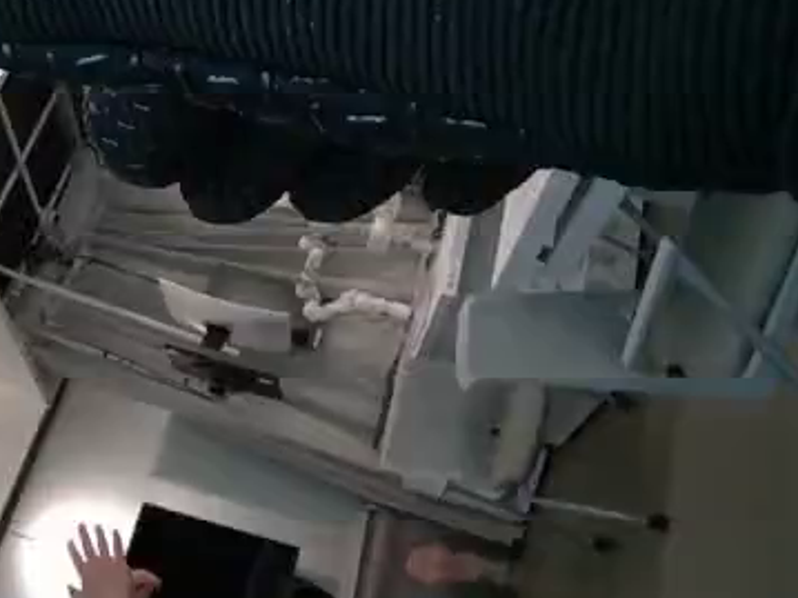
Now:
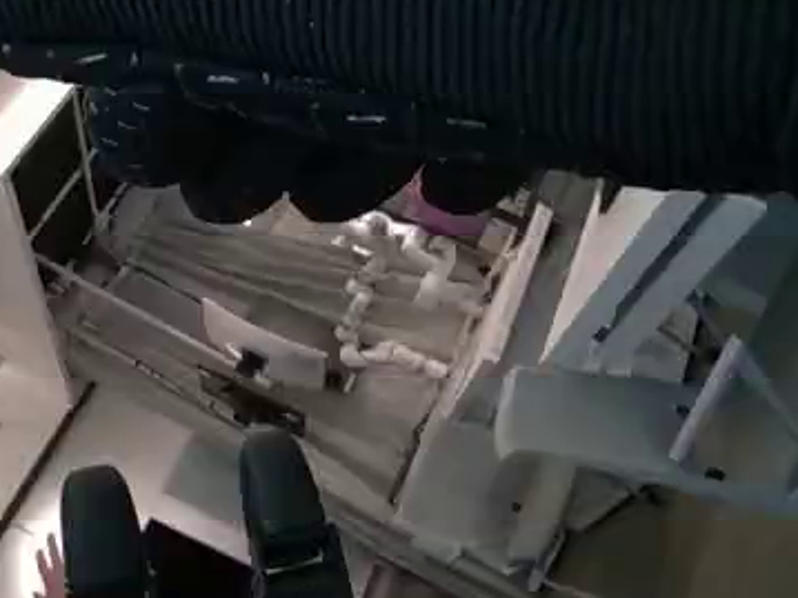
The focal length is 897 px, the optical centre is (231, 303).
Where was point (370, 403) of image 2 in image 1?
[339, 355]
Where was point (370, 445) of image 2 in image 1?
[346, 396]
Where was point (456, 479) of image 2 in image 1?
[433, 415]
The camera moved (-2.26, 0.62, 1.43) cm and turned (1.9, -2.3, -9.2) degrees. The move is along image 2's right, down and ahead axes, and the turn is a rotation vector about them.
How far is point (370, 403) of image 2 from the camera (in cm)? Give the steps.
Same point in image 1: (339, 355)
Lens distortion: small
Without the rotation = (339, 355) rotated by (-1.9, 2.3, 9.2) degrees = (364, 405)
Disparity in x = 364 − 370 = -6 px, too small to triangulate
Estimated depth ≈ 485.6 cm
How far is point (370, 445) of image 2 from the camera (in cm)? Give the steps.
Same point in image 1: (346, 396)
Lens distortion: small
Without the rotation = (346, 396) rotated by (-1.9, 2.3, 9.2) degrees = (364, 447)
Disparity in x = 364 − 370 = -6 px, too small to triangulate
Estimated depth ≈ 474.4 cm
